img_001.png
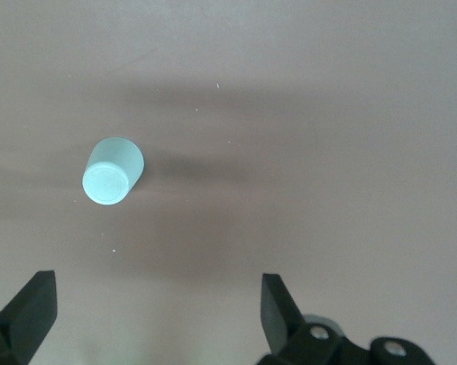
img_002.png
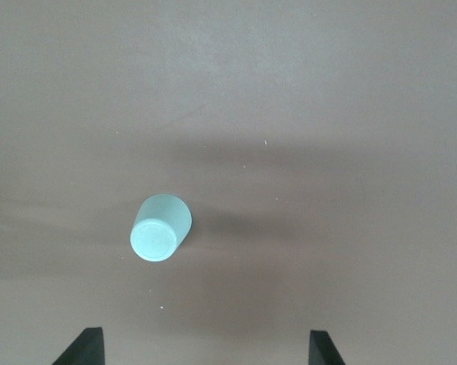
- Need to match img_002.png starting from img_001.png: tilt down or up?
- Up
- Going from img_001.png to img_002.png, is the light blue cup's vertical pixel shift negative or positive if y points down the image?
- Positive
